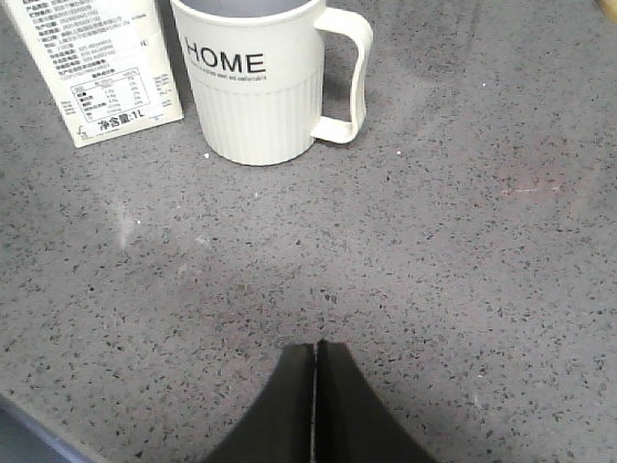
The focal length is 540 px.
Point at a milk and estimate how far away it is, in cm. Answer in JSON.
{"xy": [91, 66], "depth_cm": 30.4}
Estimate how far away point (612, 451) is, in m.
0.233
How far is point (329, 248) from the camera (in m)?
0.297
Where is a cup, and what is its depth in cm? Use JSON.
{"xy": [258, 80], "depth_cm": 28.3}
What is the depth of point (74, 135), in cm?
33.2
